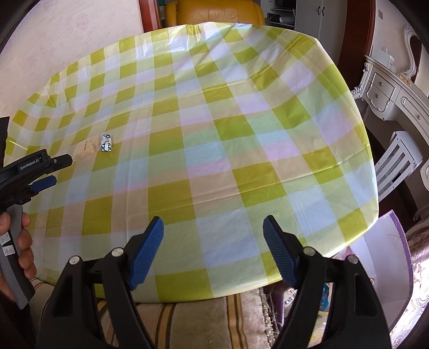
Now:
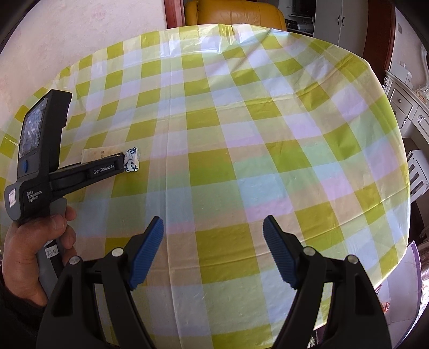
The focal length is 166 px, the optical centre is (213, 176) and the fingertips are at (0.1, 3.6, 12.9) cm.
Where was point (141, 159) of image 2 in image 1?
[115, 141]
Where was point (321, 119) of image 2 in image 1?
[271, 95]
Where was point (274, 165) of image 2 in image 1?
[218, 135]
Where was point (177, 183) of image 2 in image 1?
[139, 155]
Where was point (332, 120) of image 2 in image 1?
[282, 95]
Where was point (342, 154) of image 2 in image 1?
[291, 123]
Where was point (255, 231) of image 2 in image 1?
[194, 184]
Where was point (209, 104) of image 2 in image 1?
[173, 95]
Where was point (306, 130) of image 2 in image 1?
[255, 106]
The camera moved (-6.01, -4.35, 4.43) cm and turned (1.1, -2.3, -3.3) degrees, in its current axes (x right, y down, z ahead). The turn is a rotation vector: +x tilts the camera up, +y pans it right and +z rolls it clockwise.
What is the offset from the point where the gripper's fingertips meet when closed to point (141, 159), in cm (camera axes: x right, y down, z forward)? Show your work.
Match in image 1: (115, 141)
Lens distortion: too large to triangulate
Estimated depth ≈ 23.1 cm
Right of the camera ≈ -10.8 cm
Down from the camera ≈ -2.7 cm
Offset = (right, down, depth) - fingertips = (-10.8, -2.7, 23.1) - (0.1, 3.6, 12.9) = (-10.9, -6.3, 10.2) cm
If I closed now, would that point be between the fingertips? no
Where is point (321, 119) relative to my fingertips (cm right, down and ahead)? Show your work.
Match in image 1: (271, 95)
Lens distortion: too large to triangulate
Estimated depth ≈ 24.0 cm
Right of the camera ≈ 19.6 cm
Down from the camera ≈ -10.5 cm
Offset = (right, down, depth) - fingertips = (19.6, -10.5, 24.0) - (0.1, 3.6, 12.9) = (19.5, -14.1, 11.1) cm
If I closed now, would that point be between the fingertips? no
